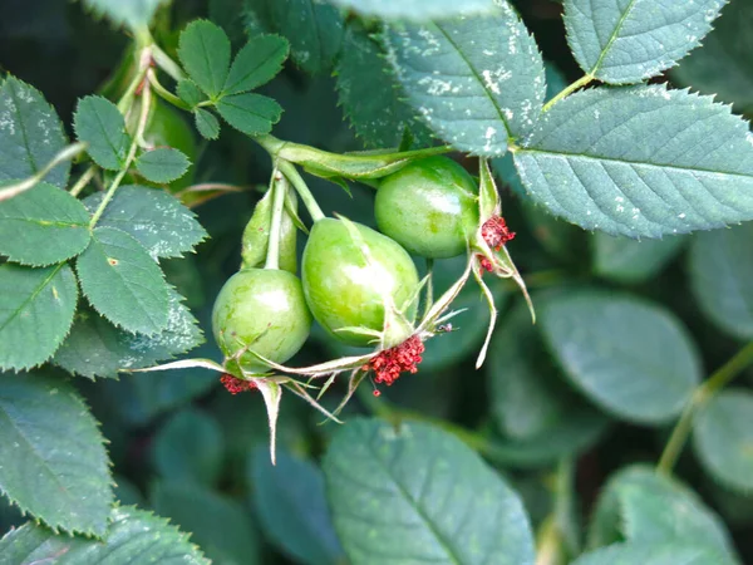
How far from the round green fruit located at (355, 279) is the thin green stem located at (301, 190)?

0.6 inches

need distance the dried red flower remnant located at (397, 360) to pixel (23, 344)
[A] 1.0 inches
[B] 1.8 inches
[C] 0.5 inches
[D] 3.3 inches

B

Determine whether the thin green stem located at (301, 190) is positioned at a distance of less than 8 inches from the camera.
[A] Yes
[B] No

A

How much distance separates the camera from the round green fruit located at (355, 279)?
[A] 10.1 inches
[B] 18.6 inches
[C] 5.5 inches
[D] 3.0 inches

C

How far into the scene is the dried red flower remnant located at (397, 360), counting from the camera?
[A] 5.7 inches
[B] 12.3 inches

A

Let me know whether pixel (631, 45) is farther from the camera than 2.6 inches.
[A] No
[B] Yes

B

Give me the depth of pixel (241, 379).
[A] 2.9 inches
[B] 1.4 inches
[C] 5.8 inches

C

